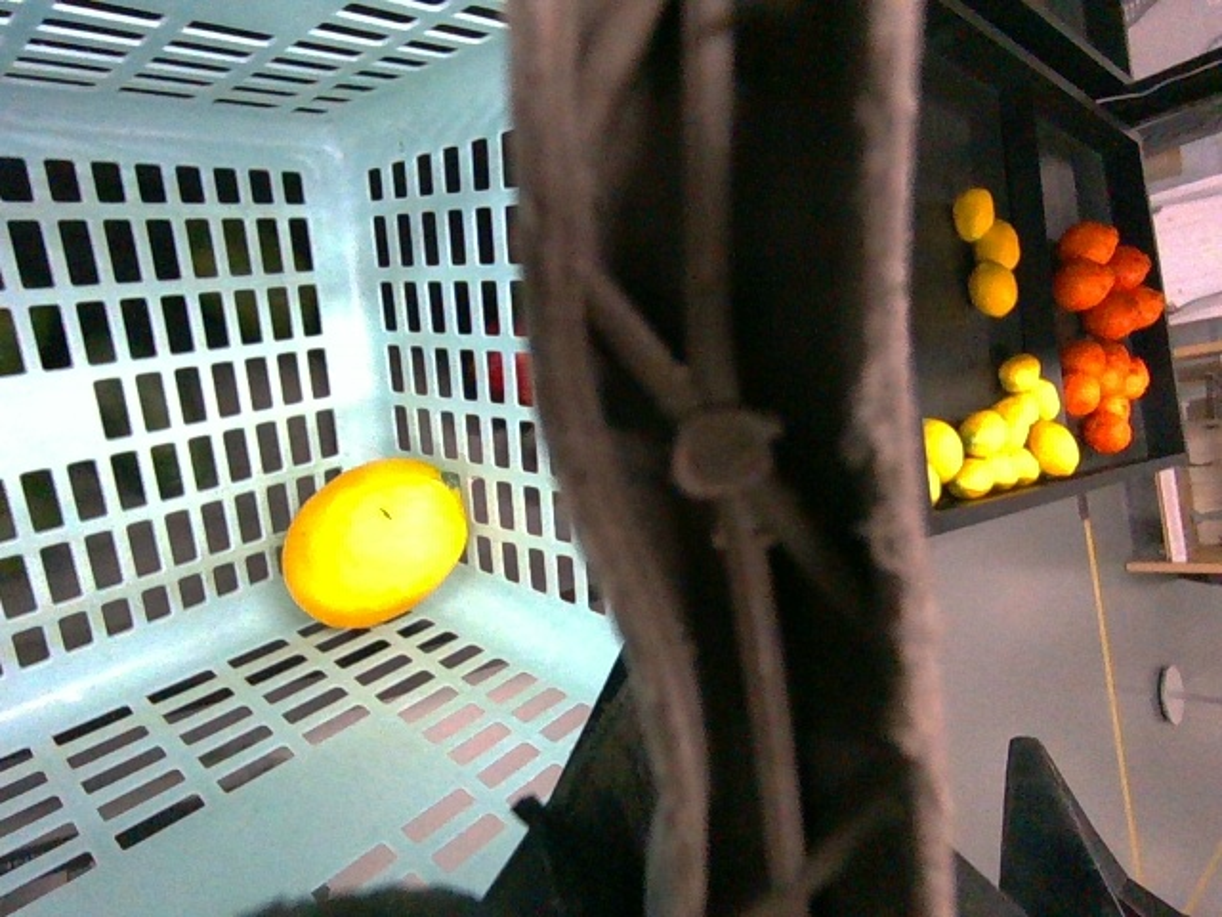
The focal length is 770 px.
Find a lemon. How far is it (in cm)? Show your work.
Location: (371, 541)
Edge pixels: (296, 604), (447, 484)
Size in the image = √((447 - 296)² + (604 - 484)²) = 193 px
Physical size ≈ 7.8 cm
Distance from the camera = focal length · physical size / size in the image = 770 · 7.8 / 193 = 31.1 cm
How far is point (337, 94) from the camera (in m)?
0.279
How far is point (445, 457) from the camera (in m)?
0.332
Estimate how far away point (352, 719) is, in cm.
27.6
